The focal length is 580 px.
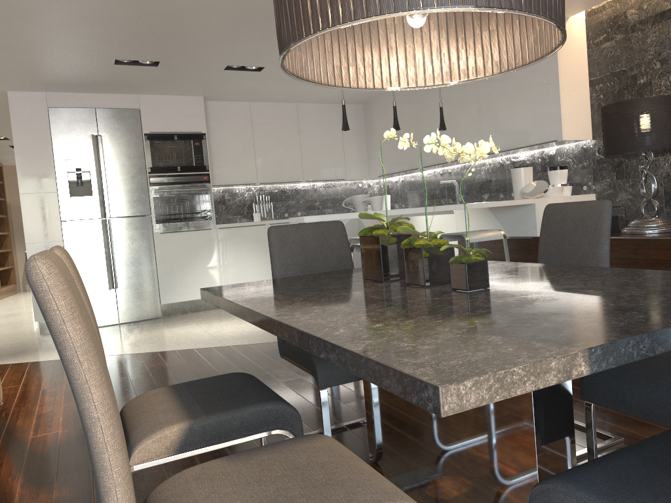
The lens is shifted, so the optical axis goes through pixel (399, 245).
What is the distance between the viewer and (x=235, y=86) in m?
6.34

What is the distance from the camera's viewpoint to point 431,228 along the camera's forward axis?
241 inches

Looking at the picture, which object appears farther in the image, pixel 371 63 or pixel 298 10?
pixel 371 63

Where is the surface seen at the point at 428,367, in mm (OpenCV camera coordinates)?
(42, 172, 815)

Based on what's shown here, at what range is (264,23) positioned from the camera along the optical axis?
4.41m

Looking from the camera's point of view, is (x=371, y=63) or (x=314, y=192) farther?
(x=314, y=192)

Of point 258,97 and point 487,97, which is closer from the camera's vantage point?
point 487,97

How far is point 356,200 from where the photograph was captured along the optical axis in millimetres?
4385

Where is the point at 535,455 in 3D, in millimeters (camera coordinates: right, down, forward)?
(301, 465, 1278)

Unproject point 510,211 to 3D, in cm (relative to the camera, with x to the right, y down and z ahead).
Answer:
(97, -29, 498)

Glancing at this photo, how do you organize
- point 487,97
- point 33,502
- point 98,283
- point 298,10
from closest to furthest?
point 298,10, point 33,502, point 487,97, point 98,283

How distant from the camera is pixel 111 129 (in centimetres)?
624

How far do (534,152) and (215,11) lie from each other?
313 centimetres

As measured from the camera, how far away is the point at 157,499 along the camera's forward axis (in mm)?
1121

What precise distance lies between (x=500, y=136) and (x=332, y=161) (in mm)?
2925

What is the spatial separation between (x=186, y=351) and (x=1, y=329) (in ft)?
11.3

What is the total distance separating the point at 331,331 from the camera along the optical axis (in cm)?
113

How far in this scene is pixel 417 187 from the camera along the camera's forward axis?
759cm

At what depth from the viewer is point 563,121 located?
4.85 metres

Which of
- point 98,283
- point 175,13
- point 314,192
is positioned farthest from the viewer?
point 314,192

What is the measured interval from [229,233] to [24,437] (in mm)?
4114

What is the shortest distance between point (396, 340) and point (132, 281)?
6.11 metres

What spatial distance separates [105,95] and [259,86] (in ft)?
5.33
